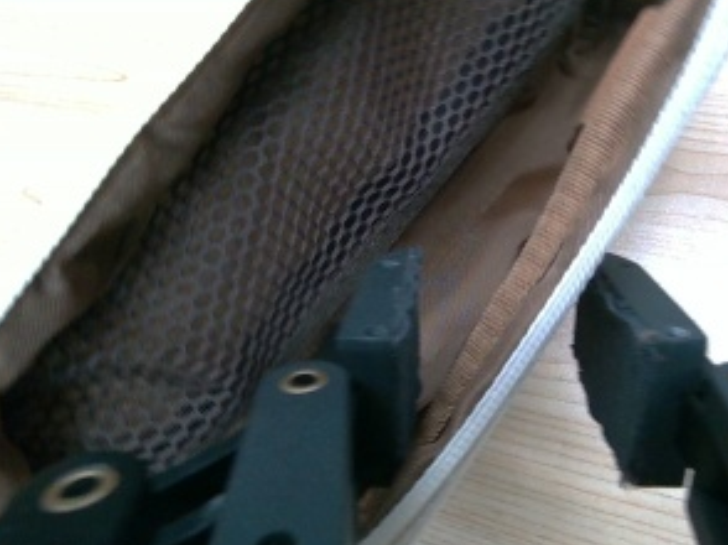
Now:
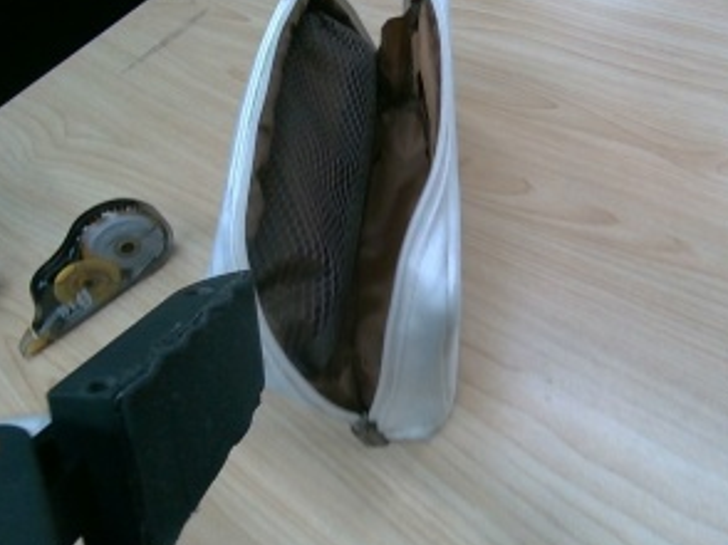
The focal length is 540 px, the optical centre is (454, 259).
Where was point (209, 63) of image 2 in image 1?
out of view
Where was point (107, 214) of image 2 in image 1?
out of view
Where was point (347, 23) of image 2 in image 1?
out of view
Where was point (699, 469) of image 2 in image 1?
out of view
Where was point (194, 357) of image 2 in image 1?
on the gripper
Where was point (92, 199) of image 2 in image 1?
out of view
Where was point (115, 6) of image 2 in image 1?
out of view
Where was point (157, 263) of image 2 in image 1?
out of view
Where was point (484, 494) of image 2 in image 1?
out of view
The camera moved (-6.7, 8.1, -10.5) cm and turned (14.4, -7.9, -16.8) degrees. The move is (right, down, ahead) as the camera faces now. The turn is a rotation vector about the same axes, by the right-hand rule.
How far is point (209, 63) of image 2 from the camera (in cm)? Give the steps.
Same point in image 1: out of view, so can't triangulate
Estimated depth ≈ 41.3 cm
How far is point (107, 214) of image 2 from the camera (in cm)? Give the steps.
Same point in image 1: out of view, so can't triangulate
Estimated depth ≈ 27.6 cm
